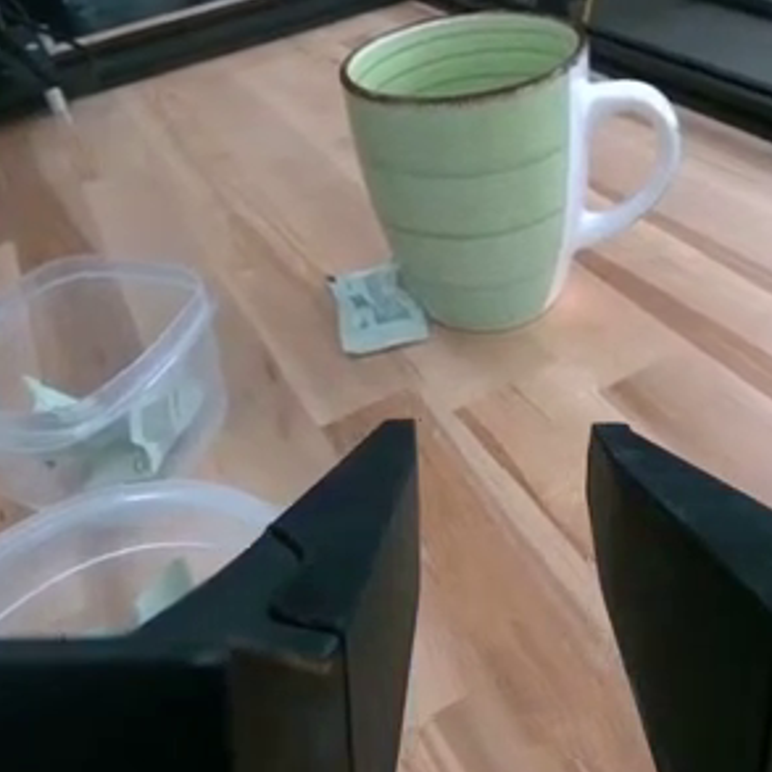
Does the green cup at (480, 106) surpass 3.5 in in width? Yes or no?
Yes.
